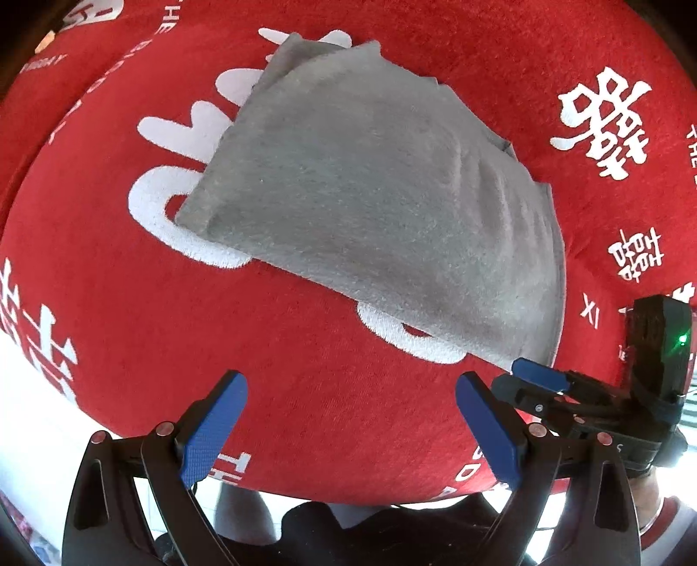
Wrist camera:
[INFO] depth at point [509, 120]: 25 centimeters
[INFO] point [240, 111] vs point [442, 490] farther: point [442, 490]
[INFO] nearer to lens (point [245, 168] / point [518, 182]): point [245, 168]
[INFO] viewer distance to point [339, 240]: 17 centimeters
